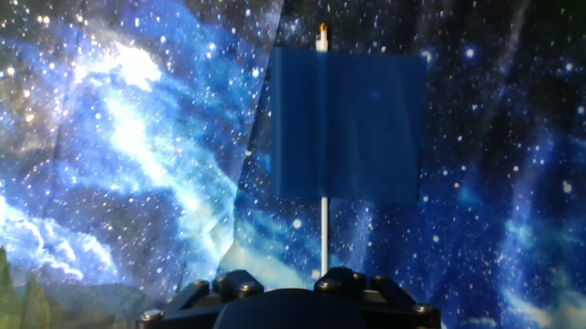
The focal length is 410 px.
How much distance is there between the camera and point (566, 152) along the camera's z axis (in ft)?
1.173

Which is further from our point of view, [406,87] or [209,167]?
[209,167]

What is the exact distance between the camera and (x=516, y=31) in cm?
35.9

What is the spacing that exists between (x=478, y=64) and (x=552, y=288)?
0.682ft

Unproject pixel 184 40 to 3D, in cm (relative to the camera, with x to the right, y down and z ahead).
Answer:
(-11.0, -11.9, 41.1)

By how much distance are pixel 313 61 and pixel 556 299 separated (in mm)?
304

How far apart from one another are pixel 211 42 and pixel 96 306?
0.304 meters

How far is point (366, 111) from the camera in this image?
0.384 metres

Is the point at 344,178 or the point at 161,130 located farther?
the point at 161,130

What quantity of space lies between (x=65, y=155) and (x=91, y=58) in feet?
0.347

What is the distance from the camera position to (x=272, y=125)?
0.400 m

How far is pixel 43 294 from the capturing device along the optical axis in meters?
0.454

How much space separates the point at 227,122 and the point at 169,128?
6.1 centimetres

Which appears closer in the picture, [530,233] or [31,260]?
[530,233]

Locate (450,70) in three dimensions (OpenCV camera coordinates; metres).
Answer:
(0.138, -0.080, 0.370)

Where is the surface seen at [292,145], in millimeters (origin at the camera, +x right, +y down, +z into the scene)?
(-3, -14, 393)

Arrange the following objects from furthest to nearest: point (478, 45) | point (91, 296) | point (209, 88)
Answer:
1. point (91, 296)
2. point (209, 88)
3. point (478, 45)

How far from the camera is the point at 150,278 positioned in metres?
0.431

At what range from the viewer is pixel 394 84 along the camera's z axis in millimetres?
379

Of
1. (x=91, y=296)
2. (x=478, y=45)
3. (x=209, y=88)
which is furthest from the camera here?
(x=91, y=296)

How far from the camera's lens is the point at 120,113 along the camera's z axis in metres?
0.427

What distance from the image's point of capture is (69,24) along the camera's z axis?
431 millimetres

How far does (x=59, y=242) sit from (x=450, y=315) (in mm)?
405
